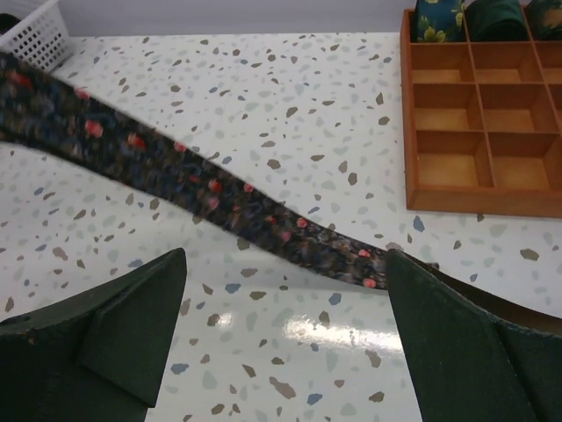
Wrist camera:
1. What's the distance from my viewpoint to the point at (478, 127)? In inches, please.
17.4 inches
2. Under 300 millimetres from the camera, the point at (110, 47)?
no
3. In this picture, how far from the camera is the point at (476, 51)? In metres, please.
0.500 metres
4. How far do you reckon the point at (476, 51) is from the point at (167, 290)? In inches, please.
22.1 inches
